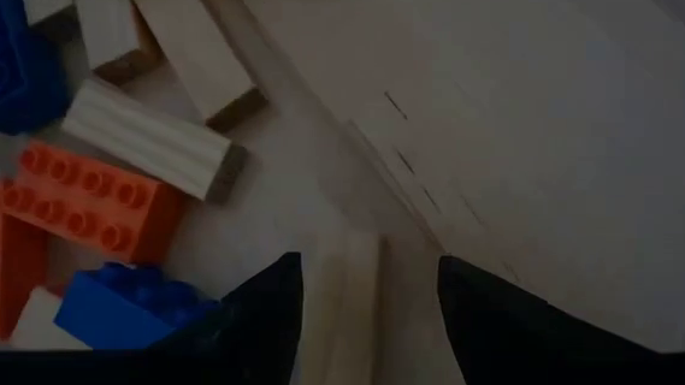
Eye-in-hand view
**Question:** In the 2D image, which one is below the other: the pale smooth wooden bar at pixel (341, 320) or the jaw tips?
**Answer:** The pale smooth wooden bar at pixel (341, 320).

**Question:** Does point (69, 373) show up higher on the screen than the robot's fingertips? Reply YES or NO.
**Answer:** NO.

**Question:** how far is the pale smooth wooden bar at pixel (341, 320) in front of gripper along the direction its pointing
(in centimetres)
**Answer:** 1.8

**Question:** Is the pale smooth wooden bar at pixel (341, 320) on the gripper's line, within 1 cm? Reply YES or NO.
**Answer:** NO.

